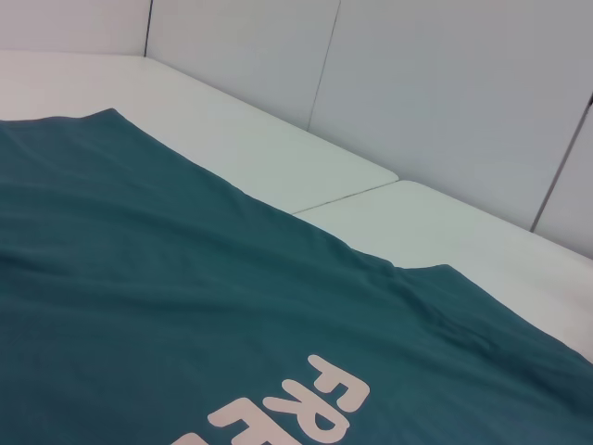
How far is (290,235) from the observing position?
1.777 ft

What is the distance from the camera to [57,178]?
52.7cm

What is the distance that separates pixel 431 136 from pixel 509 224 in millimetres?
166

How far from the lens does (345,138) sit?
896mm

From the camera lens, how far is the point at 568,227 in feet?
2.454

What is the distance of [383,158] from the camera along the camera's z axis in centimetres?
86.7

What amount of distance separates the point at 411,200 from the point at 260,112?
0.332m

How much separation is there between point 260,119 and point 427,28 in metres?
0.288

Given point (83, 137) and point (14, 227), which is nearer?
point (14, 227)

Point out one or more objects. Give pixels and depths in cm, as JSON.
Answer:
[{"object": "shirt", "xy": [185, 307], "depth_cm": 39.7}]

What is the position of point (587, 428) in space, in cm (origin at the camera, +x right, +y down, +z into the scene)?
(20.6, 14.1, 39.5)

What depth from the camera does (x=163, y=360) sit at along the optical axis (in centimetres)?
34.6

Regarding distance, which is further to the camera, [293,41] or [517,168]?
[293,41]

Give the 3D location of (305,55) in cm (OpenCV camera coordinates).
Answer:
(2.3, -27.1, 89.9)

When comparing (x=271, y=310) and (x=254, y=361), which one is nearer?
(x=254, y=361)

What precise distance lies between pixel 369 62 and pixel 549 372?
547mm

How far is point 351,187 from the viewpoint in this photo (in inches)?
28.74

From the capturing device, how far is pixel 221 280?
440 mm
